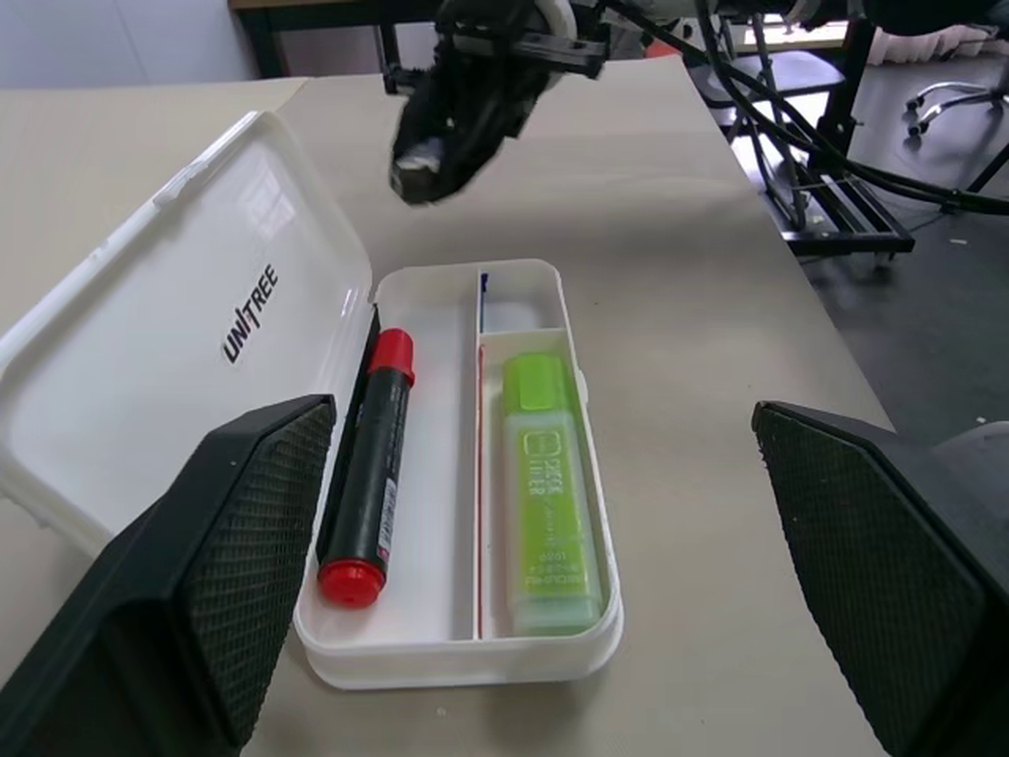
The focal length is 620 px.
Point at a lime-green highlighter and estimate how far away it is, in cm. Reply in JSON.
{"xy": [555, 598], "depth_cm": 16.0}
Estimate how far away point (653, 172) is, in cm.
40.0
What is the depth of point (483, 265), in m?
0.280
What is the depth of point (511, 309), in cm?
28.1
